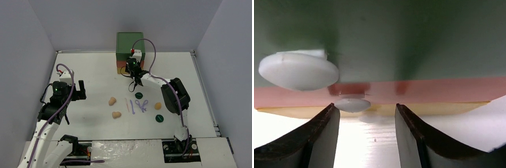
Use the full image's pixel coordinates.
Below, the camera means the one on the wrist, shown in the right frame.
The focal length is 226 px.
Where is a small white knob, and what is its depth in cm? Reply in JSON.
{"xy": [352, 104], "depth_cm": 13.2}
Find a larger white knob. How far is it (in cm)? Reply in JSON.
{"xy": [299, 70], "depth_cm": 6.2}
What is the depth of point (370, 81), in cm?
9.9
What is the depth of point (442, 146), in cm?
7.7
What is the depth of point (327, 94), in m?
0.129
